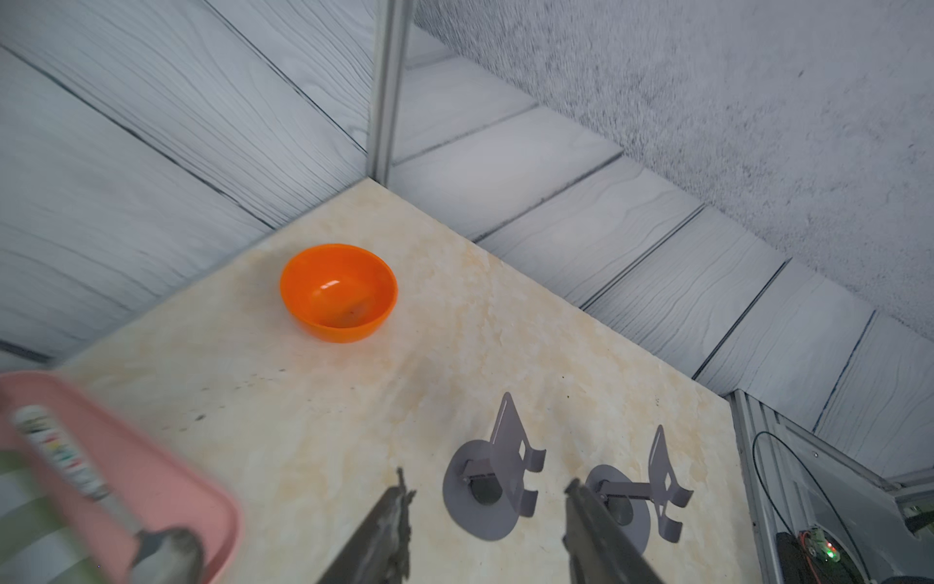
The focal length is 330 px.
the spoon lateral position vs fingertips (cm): left: 20.3
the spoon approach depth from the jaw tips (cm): 6.1
